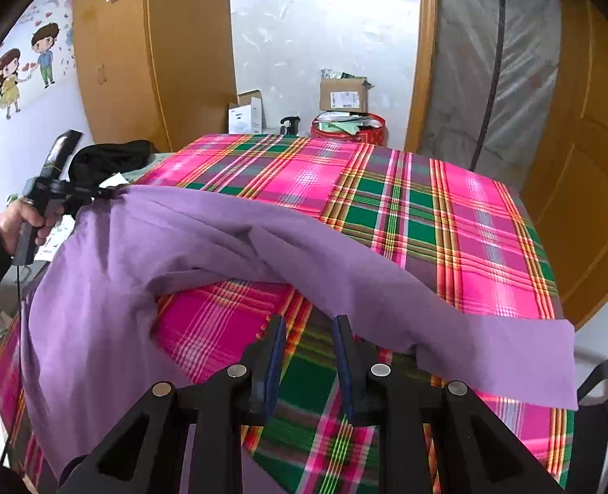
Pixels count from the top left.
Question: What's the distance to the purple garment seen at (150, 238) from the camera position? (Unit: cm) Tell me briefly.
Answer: 26.6 centimetres or so.

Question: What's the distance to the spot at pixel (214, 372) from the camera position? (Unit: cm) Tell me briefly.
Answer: 17.1 centimetres or so.

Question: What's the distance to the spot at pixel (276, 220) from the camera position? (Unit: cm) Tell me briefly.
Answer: 25.0 centimetres or so.

